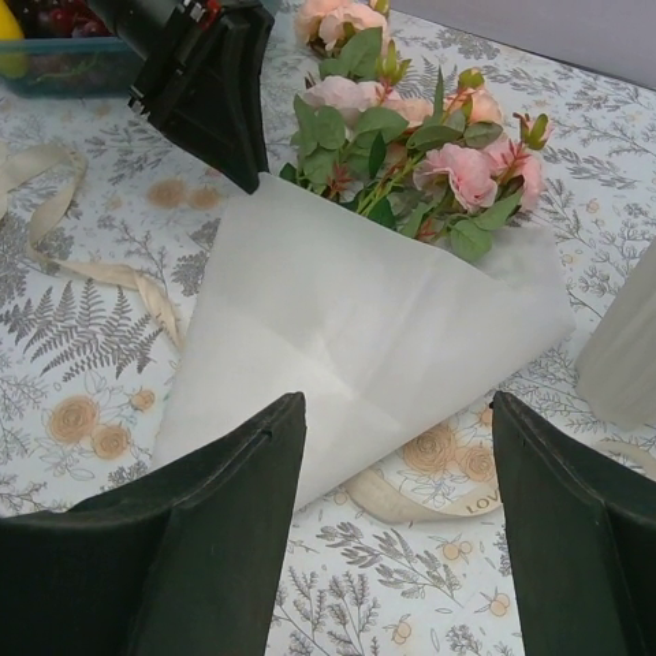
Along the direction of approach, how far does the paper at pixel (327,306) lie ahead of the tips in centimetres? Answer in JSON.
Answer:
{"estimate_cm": 18.3}
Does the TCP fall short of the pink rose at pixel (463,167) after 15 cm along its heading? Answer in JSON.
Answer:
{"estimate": true}
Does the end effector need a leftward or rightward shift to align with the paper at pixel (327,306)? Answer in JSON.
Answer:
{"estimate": "left"}
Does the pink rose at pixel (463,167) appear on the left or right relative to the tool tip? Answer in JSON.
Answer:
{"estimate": "right"}
